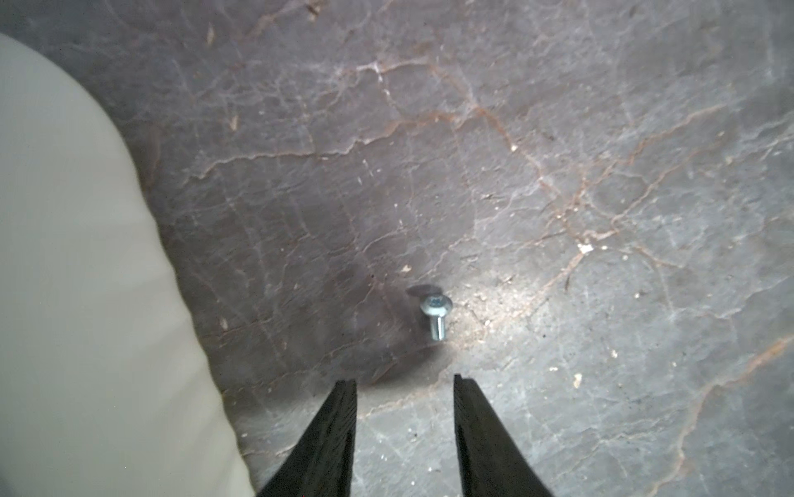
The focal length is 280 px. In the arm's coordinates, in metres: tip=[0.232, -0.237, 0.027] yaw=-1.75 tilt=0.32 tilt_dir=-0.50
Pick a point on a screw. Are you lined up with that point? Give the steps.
Screw: at (436, 314)
Spot straight below the gripper: (396, 369)
Offset right in the picture ≈ 0.015 m
Offset up in the picture ≈ 0.021 m
Picture right, in the arm's axes = (cos(yaw), sin(yaw)) = (cos(-1.75), sin(-1.75)) = (-0.178, -0.984)
Picture up, in the arm's axes = (-sin(yaw), cos(yaw)) = (0.984, -0.178)
Move = offset right × picture right + offset up × picture up = 0.015 × (-0.178, -0.984) + 0.021 × (0.984, -0.178) = (0.018, -0.018) m
Target = tip + move = (0.232, -0.237) + (0.018, -0.018) = (0.250, -0.255) m
Length of the move = √(0.018² + (-0.018)²) = 0.025 m
Lined up (within 0.02 m)? 0.025 ≥ 0.02, so no
